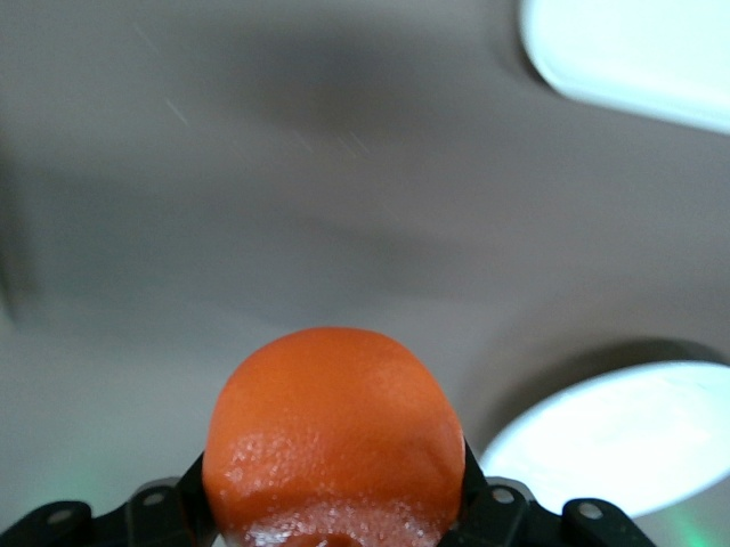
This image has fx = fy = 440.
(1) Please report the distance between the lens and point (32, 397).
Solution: 29.3 centimetres
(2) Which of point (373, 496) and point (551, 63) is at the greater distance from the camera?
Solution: point (551, 63)
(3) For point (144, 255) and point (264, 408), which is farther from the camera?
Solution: point (144, 255)
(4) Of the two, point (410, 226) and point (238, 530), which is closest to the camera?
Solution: point (238, 530)
